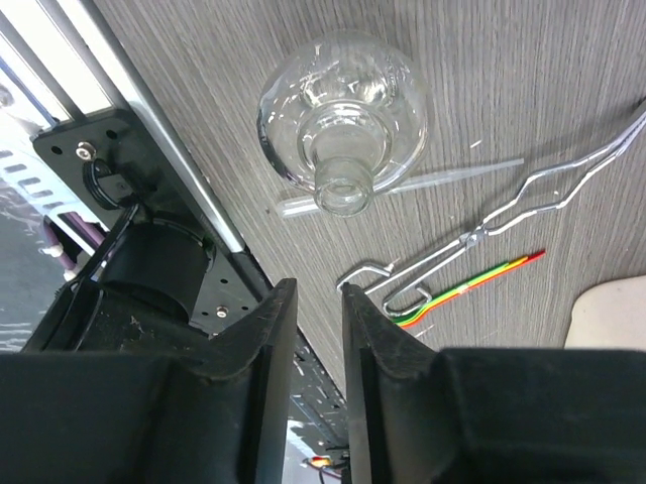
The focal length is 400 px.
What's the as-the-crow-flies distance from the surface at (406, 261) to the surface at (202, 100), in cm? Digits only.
18.4

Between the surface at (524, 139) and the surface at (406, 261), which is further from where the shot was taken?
surface at (406, 261)

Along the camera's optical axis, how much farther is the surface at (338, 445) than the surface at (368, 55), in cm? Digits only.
49.5

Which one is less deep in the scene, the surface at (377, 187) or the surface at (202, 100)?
surface at (377, 187)

